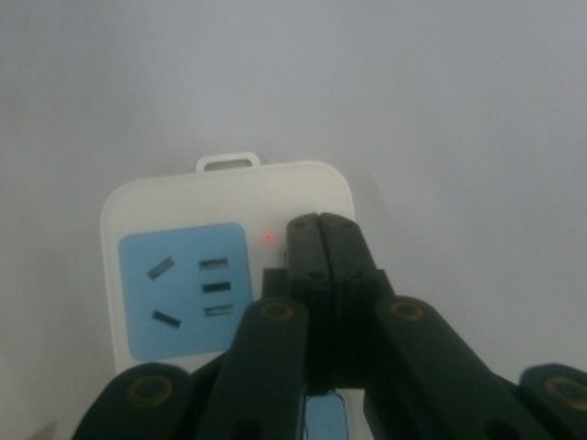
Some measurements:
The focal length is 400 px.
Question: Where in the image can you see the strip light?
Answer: Strip light not found.

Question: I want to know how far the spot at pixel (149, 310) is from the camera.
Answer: 4.2 inches.

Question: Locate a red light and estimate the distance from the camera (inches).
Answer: (268, 239), 4.4 inches

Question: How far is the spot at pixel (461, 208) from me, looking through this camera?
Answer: 5.8 inches.

